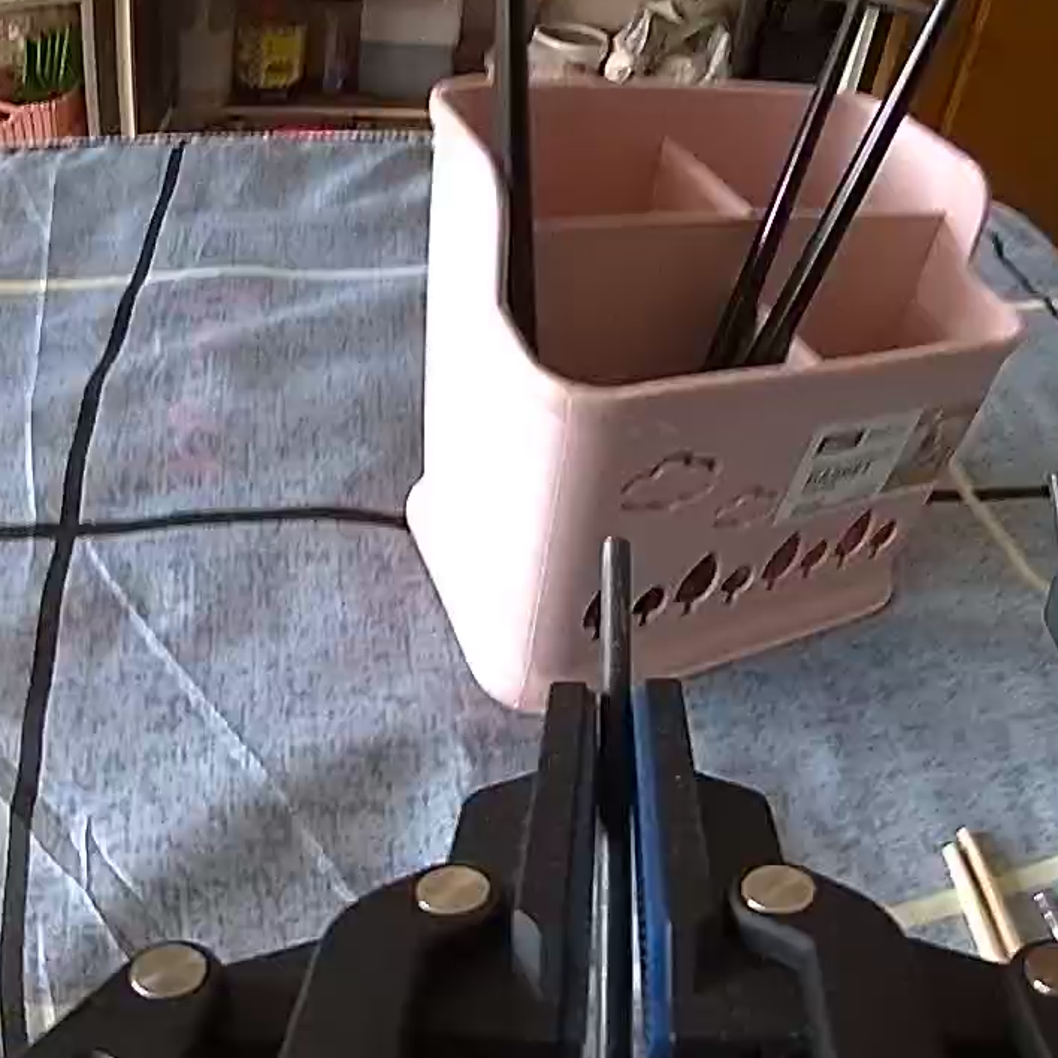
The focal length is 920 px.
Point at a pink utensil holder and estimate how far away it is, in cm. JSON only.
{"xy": [758, 490], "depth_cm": 22.5}
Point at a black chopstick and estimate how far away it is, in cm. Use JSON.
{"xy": [800, 289], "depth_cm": 21.2}
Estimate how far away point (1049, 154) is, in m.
1.514
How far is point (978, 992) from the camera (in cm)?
6.6
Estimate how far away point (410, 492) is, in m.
0.300
